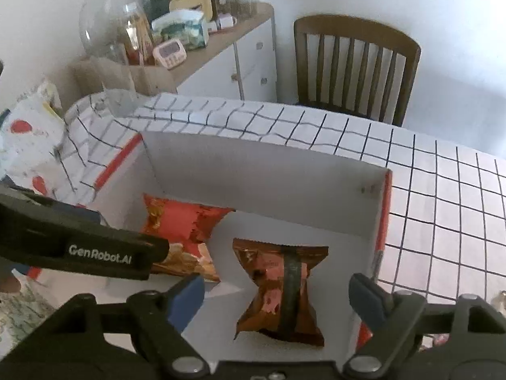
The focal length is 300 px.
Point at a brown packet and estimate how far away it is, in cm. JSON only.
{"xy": [280, 311], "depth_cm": 22.5}
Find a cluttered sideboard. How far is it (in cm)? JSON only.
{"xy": [235, 67], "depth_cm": 76.2}
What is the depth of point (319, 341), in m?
0.241
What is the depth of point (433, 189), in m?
0.357
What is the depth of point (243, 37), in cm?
74.8
